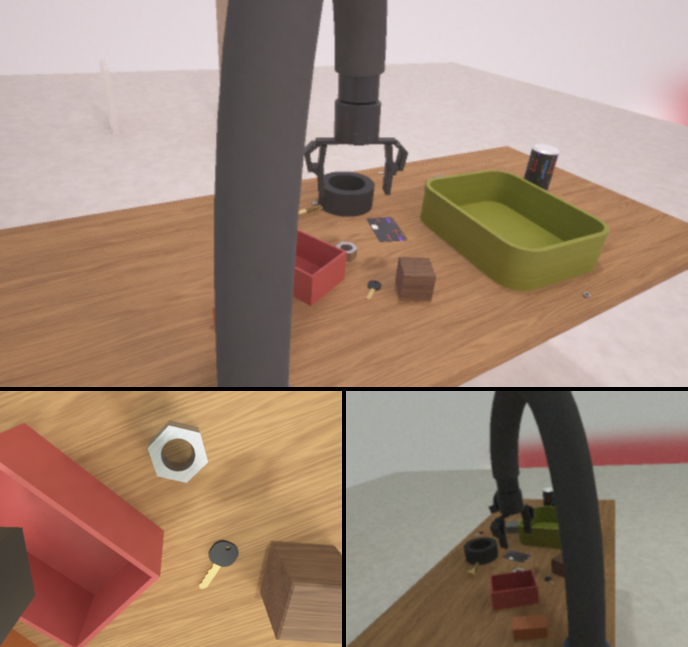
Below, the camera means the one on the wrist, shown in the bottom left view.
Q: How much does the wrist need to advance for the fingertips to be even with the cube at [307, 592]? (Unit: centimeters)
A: around 7.8 centimeters
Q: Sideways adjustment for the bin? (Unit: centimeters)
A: left by 9.7 centimeters
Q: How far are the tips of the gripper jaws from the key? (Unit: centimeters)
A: around 14.6 centimeters
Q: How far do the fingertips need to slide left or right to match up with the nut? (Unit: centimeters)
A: left by 1.0 centimeters
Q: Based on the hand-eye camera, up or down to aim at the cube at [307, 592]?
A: down
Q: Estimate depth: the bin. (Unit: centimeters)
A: around 22.4 centimeters
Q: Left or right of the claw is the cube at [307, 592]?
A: right
